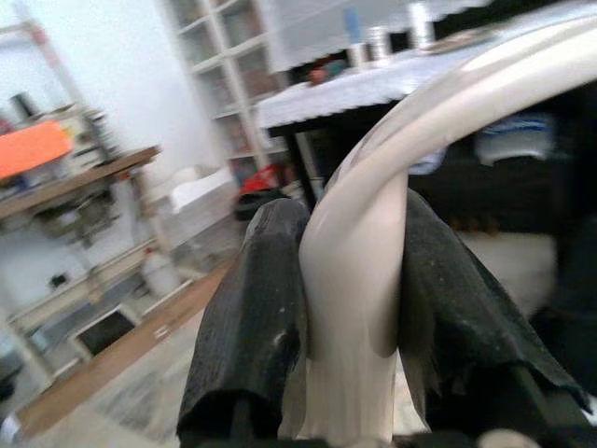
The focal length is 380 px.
Out of the spot at pixel (358,227) and the spot at pixel (376,395), which one is the farther away?
=> spot at pixel (376,395)
Out of the spot at pixel (290,248) and the spot at pixel (139,404), which one is the farther away?
=> spot at pixel (139,404)
Out of the spot at pixel (167,415) and the spot at pixel (540,347), which one is the farther away?
=> spot at pixel (167,415)
need distance the spot at pixel (376,395) to the spot at pixel (540,347)
I need it in centimeters. Just the number.
=> 3.5
Measure the straight-line distance from the spot at pixel (290,248) to the spot at pixel (358,227). I need it in centimeters. Just the number.
=> 1.4
If I drew a straight line from the spot at pixel (329,409) to the spot at pixel (139,404), how long would it be? I need it in centimeters. Just the number.
=> 128.7
Work out how far the spot at pixel (329,409) is from the camera's viewpoint. I need it in centimeters. Just the number.
=> 8.2
